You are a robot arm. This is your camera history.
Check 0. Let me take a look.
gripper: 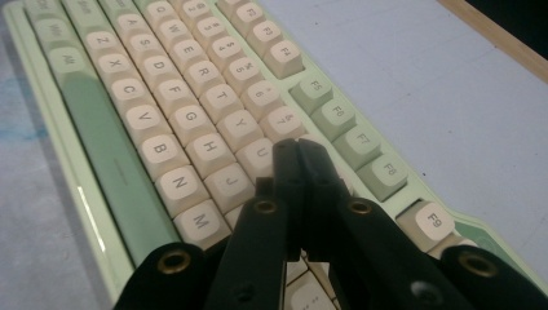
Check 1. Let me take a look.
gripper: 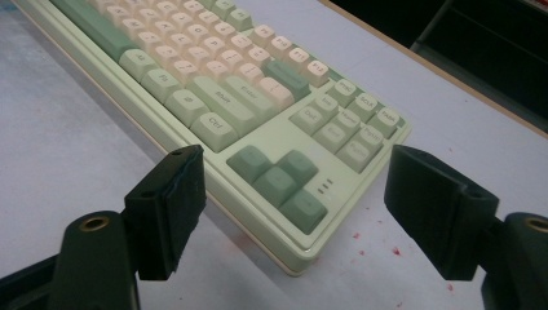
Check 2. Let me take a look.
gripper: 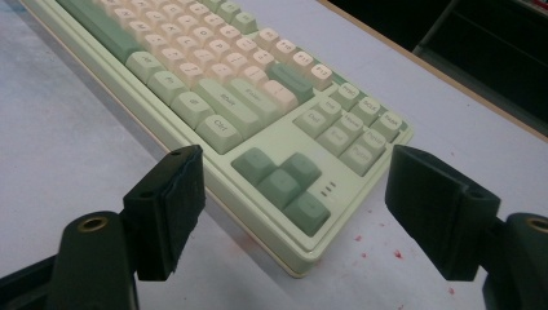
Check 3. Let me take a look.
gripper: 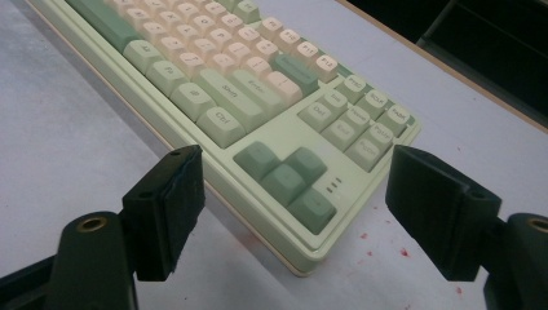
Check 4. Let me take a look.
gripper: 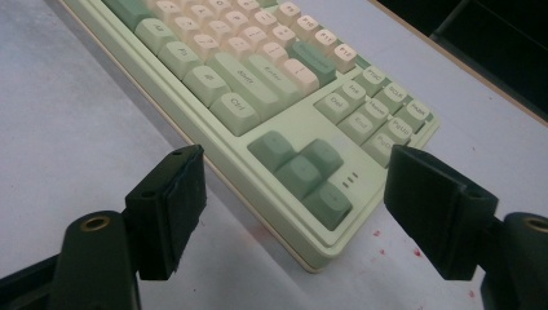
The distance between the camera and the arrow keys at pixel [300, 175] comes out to 13.2 centimeters.
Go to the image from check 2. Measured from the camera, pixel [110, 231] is 6.4 centimeters away.
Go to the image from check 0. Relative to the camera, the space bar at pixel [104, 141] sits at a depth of 12.1 centimeters.
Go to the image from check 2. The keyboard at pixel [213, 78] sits 19.1 centimeters from the camera.
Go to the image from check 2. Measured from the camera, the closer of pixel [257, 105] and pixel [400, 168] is pixel [400, 168].
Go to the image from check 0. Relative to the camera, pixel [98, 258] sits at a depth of 10.6 centimeters.
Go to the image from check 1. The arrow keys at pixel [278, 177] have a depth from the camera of 14.6 centimeters.
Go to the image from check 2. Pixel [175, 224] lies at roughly 7.5 centimeters from the camera.
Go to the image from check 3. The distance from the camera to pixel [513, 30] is 122.6 centimeters.
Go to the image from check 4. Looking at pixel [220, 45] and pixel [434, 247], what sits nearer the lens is pixel [434, 247].
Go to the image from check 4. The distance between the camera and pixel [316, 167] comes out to 14.3 centimeters.
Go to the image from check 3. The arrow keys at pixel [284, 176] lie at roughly 14.1 centimeters from the camera.
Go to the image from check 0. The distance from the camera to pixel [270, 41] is 16.2 centimeters.
